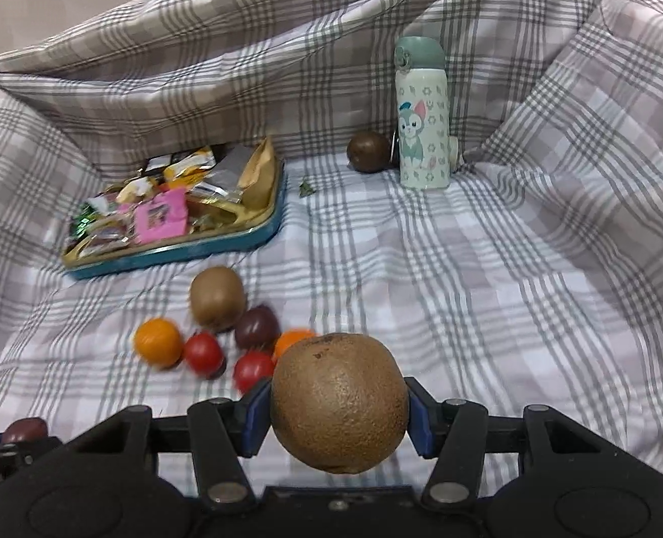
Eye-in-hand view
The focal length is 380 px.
camera depth of the spot at (582, 79)	30.8cm
which farther the spot at (96, 371) or the spot at (448, 136)	the spot at (448, 136)
the spot at (582, 79)–the spot at (425, 358) distance	34.6cm
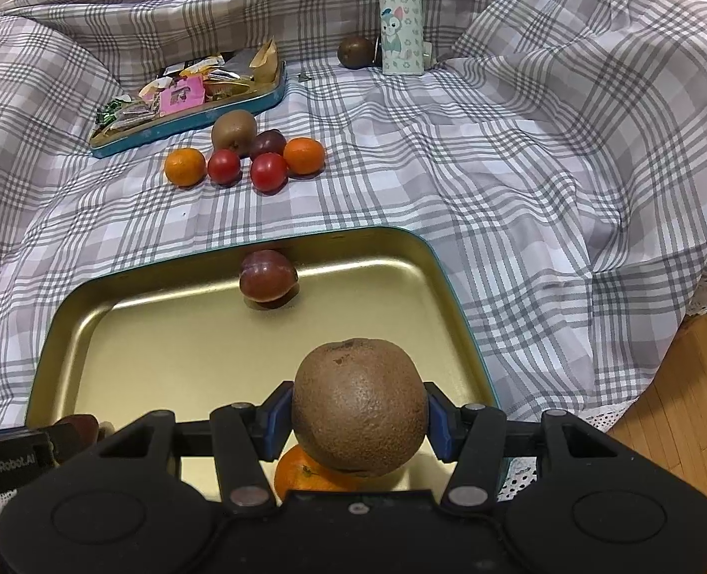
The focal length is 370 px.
camera depth of the spot at (210, 442)	8.5cm
which farther the spot at (70, 217) or the spot at (360, 259)	the spot at (70, 217)
the spot at (239, 25)–the spot at (313, 116) distance	30.3cm
